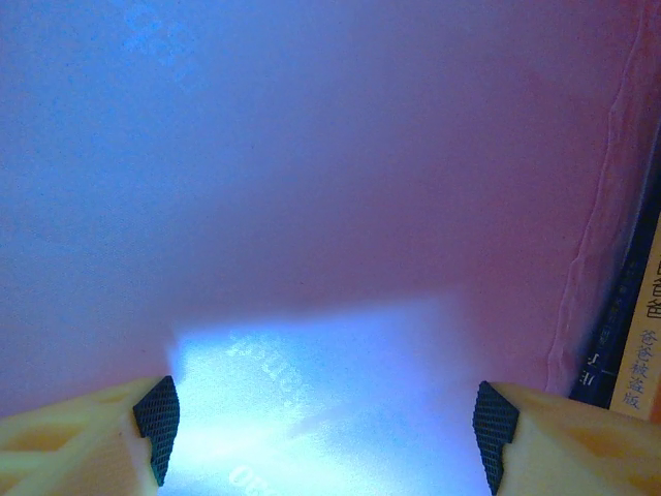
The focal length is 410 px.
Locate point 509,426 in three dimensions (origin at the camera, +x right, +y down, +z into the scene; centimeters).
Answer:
(3.6, 3.4, 7.8)

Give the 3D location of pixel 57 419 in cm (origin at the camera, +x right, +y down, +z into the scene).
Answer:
(-4.7, 3.0, 7.1)

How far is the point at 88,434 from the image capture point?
0.066m

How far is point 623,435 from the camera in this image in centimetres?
6.8

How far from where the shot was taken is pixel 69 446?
0.203 ft

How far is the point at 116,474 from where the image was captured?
2.71 inches

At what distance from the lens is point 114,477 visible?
0.224 feet

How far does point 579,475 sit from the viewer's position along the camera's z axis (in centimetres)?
5.8

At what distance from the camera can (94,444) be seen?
0.207ft

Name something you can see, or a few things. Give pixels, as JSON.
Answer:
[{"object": "packed book", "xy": [639, 311]}]

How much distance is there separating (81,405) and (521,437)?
8.2 centimetres

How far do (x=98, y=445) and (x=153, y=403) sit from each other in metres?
0.019

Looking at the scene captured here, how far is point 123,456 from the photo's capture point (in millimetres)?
71
